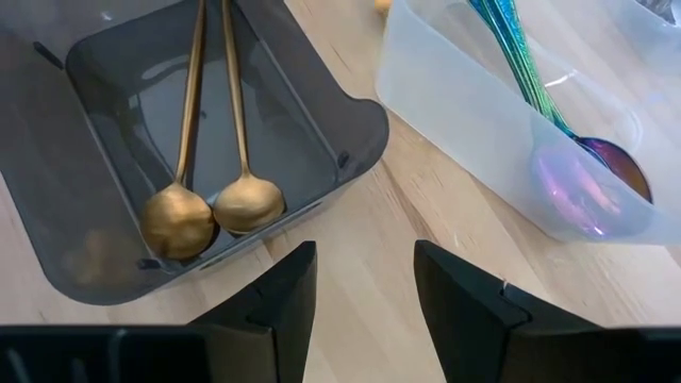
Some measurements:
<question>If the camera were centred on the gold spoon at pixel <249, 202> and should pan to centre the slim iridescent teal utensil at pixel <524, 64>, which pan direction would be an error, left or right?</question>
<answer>Left</answer>
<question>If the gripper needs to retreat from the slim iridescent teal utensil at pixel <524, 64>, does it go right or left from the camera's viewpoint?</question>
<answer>Left</answer>
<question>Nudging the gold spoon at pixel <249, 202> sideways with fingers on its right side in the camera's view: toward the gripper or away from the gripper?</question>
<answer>Away from the gripper</answer>
